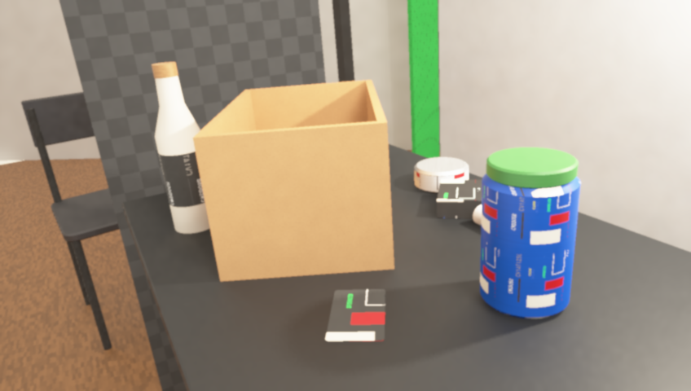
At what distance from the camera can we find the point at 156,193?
1.16 m

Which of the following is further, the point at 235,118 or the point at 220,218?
the point at 235,118

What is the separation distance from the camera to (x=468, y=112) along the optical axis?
1058 mm

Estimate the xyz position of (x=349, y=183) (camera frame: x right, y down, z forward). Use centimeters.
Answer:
(0.5, -1.3, 53.7)

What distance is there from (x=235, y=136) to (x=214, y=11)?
0.71m

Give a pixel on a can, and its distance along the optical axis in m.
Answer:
(438, 172), 0.766 m

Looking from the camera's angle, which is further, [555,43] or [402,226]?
[555,43]

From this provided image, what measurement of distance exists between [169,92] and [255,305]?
0.31 m

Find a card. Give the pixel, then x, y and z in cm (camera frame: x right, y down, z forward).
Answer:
[357, 316], at (1.2, 11.8, 49.2)

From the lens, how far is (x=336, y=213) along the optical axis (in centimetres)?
54.9

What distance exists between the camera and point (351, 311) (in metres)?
0.50

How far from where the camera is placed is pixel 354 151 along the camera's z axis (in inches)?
20.62

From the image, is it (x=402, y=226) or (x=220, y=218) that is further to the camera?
(x=402, y=226)

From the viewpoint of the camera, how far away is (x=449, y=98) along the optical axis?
1.10 meters

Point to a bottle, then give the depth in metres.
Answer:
(178,152), 0.670 metres

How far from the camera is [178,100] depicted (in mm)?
666

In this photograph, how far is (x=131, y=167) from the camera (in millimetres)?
1121

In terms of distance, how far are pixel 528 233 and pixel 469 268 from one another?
0.14 m

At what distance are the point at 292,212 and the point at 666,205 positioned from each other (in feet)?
1.82

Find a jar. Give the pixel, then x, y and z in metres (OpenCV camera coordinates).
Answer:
[528,230], at (0.157, 0.030, 0.431)

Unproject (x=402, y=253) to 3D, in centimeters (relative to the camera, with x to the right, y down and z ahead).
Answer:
(6.9, 7.0, 60.7)
